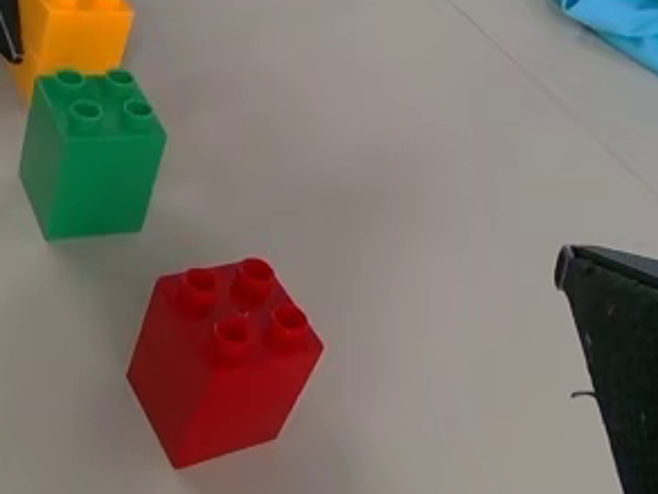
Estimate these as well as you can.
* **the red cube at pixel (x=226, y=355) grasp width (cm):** 4.9
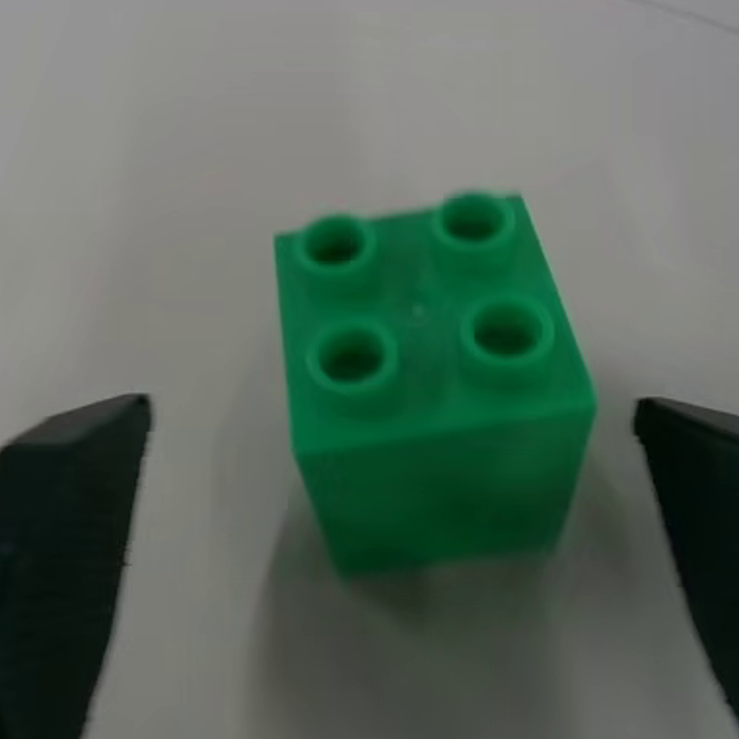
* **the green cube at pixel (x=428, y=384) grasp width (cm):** 3.3
